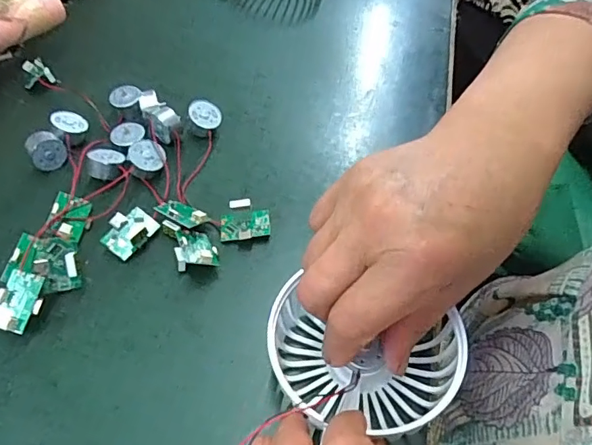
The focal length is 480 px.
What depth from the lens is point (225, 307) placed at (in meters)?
0.268

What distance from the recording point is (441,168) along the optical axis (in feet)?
0.683

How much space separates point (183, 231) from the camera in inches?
11.35

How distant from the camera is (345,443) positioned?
0.557ft

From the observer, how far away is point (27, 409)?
0.234 meters

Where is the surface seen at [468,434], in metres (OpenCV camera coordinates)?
(0.114, 0.141, 0.320)

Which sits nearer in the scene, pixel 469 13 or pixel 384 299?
pixel 384 299

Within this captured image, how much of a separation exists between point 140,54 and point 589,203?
514mm

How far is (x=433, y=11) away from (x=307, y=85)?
0.552 ft

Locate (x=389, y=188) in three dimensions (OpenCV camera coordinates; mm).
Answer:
(39, -14, 200)

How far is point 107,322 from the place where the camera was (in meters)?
0.263

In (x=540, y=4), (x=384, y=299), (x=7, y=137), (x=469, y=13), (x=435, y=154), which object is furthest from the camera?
(x=469, y=13)

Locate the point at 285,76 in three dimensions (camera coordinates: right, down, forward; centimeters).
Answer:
(-0.9, -12.2, 40.1)

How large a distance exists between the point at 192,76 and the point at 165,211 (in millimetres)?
159

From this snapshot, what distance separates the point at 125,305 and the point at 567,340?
9.90 inches

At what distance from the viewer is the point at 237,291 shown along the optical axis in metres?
0.276

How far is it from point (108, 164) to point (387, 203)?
0.200 meters

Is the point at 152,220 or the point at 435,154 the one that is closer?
the point at 435,154

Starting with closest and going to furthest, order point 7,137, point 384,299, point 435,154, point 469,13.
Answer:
point 384,299
point 435,154
point 7,137
point 469,13

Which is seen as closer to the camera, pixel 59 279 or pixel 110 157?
pixel 59 279

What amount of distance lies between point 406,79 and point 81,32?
289 millimetres

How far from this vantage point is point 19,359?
0.814 ft

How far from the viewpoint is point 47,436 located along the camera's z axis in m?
0.227
